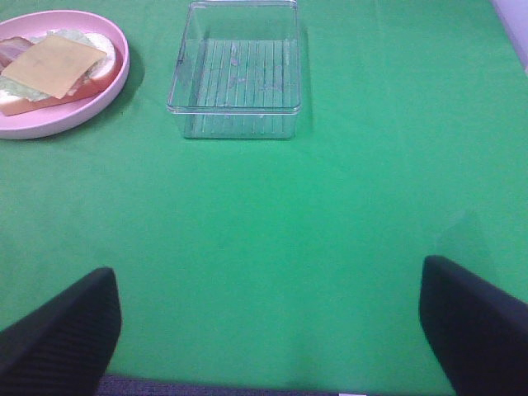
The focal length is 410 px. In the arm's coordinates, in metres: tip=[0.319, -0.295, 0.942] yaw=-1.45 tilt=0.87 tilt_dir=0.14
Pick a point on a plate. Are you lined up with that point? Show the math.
Plate: at (52, 120)
Spot straight below the gripper: (262, 364)
Error right in the picture ~ -0.228 m
Error up in the picture ~ 0.248 m
Picture right, in the arm's axes = (cos(yaw), sin(yaw)) = (cos(-1.45), sin(-1.45)) = (0.121, -0.993)
Picture up, in the arm's axes = (-sin(yaw), cos(yaw)) = (0.993, 0.121)
Move = error right * picture right + error up * picture up = -0.228 * (0.121, -0.993) + 0.248 * (0.993, 0.121) = (0.219, 0.256) m
New position = tip + move = (0.319, -0.295) + (0.219, 0.256) = (0.538, -0.039) m
Distance to move = sqrt(0.219**2 + 0.256**2) = 0.337 m
Lined up (within 0.02 m)? 0.337 >= 0.02, so no
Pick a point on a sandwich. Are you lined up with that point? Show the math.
Sandwich: at (21, 96)
Spot straight below the gripper: (262, 364)
Error right in the picture ~ -0.260 m
Error up in the picture ~ 0.268 m
Picture right, in the arm's axes = (cos(yaw), sin(yaw)) = (cos(-1.45), sin(-1.45)) = (0.121, -0.993)
Picture up, in the arm's axes = (-sin(yaw), cos(yaw)) = (0.993, 0.121)
Move = error right * picture right + error up * picture up = -0.260 * (0.121, -0.993) + 0.268 * (0.993, 0.121) = (0.235, 0.291) m
New position = tip + move = (0.319, -0.295) + (0.235, 0.291) = (0.554, -0.004) m
Distance to move = sqrt(0.235**2 + 0.291**2) = 0.374 m
Lined up (within 0.02 m)? 0.374 >= 0.02, so no
